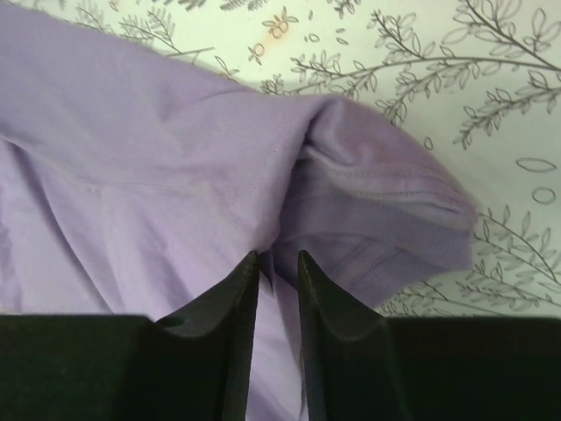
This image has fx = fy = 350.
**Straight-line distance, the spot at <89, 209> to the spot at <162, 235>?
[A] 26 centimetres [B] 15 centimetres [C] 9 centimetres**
C

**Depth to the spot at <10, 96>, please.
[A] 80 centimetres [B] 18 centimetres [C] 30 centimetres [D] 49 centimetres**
C

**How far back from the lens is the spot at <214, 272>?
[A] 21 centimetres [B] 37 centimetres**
A

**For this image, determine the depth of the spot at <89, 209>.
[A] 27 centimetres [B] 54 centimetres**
A

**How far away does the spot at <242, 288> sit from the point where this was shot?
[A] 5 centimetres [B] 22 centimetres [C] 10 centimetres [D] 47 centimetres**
C

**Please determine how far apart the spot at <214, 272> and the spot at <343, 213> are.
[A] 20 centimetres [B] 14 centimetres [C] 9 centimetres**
C

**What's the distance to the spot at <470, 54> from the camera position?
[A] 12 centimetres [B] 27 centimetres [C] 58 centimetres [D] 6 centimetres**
A

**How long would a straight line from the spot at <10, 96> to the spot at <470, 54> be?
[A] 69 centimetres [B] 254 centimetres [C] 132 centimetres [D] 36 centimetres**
D

